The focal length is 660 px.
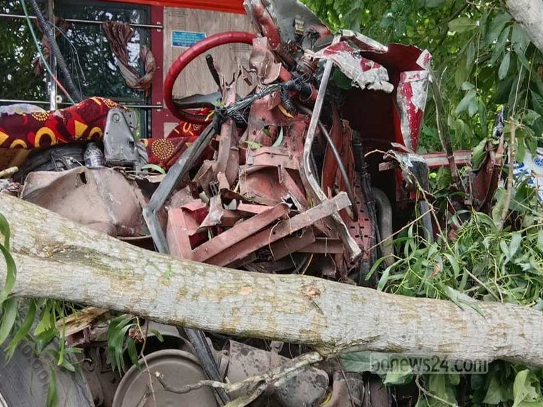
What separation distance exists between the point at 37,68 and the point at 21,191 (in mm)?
3994

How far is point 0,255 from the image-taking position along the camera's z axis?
1950 millimetres

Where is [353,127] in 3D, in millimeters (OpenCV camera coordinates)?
(488, -451, 3928)

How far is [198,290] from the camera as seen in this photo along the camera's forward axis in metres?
2.20

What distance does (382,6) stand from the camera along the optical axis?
19.4 feet

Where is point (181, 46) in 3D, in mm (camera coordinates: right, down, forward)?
(-985, -1718, 7230)

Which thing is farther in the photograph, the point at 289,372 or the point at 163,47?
the point at 163,47

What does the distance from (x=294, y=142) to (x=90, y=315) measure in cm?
133

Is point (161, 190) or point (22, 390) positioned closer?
point (22, 390)

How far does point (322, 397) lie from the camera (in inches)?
122

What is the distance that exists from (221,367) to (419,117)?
161cm

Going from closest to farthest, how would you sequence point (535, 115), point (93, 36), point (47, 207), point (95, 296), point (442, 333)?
1. point (95, 296)
2. point (442, 333)
3. point (47, 207)
4. point (535, 115)
5. point (93, 36)

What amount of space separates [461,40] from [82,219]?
4415mm

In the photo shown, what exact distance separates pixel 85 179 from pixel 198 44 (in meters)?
1.13

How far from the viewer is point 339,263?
330 cm

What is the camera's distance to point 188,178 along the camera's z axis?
11.6 ft

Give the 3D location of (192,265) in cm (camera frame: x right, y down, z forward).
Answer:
(-27, 21, 226)

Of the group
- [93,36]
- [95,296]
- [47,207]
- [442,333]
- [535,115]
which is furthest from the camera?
[93,36]

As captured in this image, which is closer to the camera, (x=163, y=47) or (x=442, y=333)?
(x=442, y=333)

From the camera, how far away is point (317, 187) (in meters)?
2.97

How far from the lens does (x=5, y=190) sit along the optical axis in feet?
10.1

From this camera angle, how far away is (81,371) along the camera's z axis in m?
2.81

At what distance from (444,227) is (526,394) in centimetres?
126
